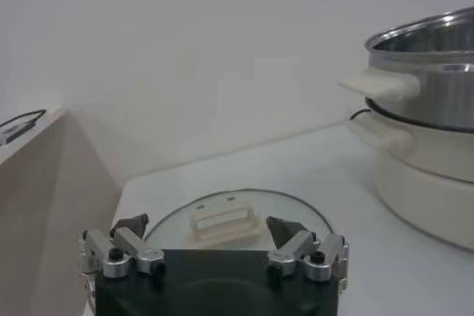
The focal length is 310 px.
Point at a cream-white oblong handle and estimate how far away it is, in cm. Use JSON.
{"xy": [377, 84], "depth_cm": 32.4}
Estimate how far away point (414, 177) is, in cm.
35.2
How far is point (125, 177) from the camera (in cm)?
73.6
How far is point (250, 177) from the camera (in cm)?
59.2
